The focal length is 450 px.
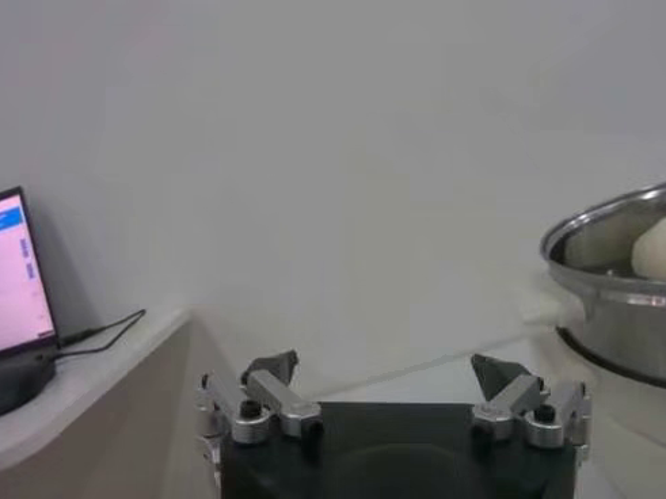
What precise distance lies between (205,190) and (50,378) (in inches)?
12.19

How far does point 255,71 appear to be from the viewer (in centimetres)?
63.6

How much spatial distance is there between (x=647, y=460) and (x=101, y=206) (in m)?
0.741

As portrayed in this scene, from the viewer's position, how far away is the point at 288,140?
0.651 metres

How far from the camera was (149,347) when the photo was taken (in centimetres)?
59.8

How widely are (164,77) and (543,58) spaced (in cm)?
52.9

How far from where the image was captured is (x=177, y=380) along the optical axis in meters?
0.755

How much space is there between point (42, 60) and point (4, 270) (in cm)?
31.4

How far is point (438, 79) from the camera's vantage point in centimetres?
60.9

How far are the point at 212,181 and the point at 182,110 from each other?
107 mm

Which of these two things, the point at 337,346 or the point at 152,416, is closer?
the point at 337,346

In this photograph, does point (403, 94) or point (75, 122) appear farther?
point (75, 122)

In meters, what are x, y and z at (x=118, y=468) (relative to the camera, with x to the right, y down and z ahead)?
(-0.374, 0.383, 0.806)

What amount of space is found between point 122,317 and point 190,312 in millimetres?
112

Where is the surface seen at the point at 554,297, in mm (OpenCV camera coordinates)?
(174, 38, 337)

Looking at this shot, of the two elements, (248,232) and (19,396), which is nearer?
(19,396)

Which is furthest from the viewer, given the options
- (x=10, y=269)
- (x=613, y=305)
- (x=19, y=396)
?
(x=10, y=269)

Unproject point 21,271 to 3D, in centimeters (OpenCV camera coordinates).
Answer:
(-46.6, 3.4, 70.2)

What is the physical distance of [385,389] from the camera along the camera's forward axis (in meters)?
0.672

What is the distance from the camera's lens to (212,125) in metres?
0.659

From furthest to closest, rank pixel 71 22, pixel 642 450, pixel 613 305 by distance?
pixel 71 22 → pixel 642 450 → pixel 613 305

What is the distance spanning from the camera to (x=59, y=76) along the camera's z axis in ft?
2.199

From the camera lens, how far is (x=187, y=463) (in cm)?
79.0
